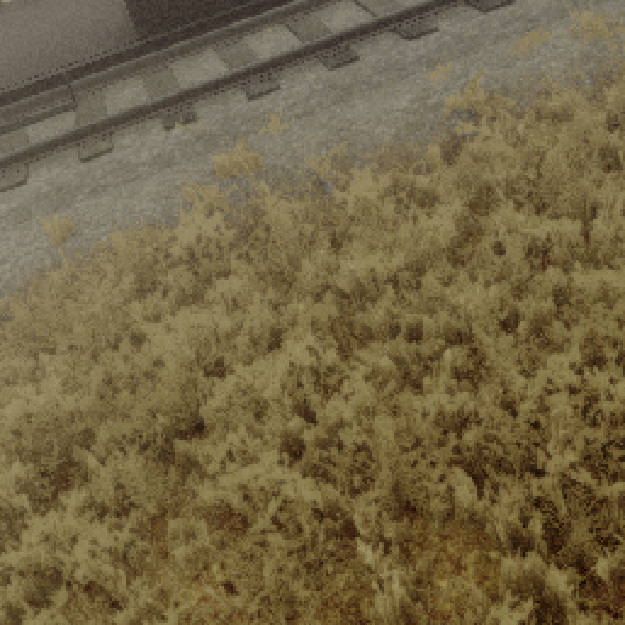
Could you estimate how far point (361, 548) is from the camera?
4.65 metres

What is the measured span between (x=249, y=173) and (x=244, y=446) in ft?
10.5

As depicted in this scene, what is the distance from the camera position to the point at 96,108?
965cm

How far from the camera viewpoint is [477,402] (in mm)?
5419

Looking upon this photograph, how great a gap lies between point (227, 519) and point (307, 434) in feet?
2.57

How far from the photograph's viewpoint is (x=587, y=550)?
465 centimetres

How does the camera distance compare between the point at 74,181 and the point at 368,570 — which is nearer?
the point at 368,570

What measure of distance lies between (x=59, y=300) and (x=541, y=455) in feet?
14.7

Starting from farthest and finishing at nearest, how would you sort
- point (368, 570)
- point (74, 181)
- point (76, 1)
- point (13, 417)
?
point (76, 1), point (74, 181), point (13, 417), point (368, 570)

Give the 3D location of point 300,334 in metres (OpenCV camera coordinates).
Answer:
(-0.10, 0.12, 6.08)

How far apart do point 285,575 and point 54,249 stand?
14.5 feet

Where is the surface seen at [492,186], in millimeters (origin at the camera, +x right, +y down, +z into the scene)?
(1695, -1228, 7279)

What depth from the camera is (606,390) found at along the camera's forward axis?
523 cm

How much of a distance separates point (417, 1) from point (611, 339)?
639 centimetres

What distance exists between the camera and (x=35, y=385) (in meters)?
6.62

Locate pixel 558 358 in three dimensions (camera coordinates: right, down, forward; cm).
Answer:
(155, 25, 510)

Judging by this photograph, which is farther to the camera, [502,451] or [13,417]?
[13,417]

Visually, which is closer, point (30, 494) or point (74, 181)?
point (30, 494)

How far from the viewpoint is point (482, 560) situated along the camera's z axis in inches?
197

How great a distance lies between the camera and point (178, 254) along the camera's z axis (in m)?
7.23

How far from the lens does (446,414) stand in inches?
218

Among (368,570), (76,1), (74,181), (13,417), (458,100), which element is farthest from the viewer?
(76,1)

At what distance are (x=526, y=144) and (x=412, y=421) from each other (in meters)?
3.14
